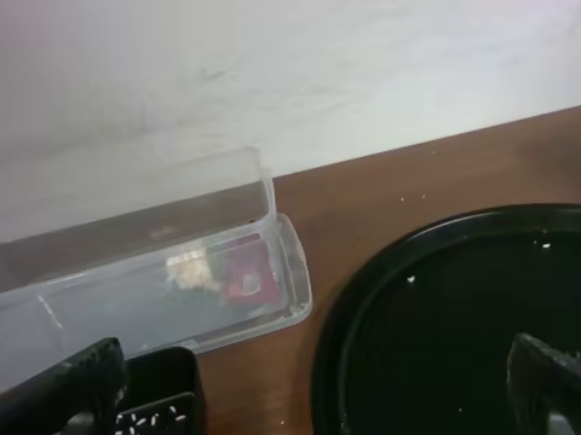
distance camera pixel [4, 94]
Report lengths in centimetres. Somewhere near 54.7 centimetres.
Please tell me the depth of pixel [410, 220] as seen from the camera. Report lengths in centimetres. It's roughly 44.4 centimetres from the lens.
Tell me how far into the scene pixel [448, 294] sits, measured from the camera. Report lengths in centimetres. It's 32.7 centimetres away.
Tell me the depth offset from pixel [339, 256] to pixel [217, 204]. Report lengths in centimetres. Approximately 11.2 centimetres.
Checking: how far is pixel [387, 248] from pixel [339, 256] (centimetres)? They're about 5.9 centimetres apart.
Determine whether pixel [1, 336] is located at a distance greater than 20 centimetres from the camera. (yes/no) yes
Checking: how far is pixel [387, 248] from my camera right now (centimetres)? Somewhere near 37.5 centimetres.
